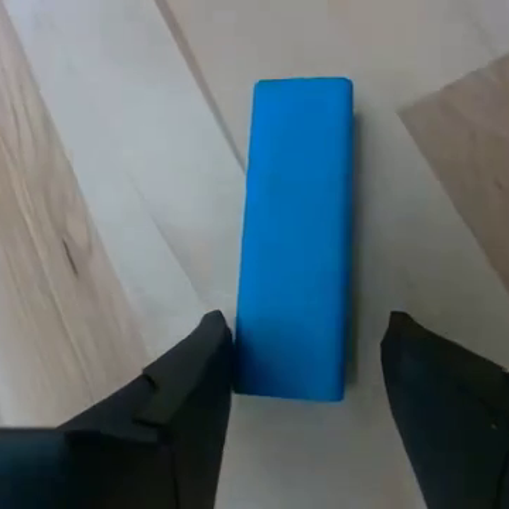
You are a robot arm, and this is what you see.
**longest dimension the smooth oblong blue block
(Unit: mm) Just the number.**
74

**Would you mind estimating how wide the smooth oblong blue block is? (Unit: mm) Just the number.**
25

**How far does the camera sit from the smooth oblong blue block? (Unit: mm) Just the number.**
104

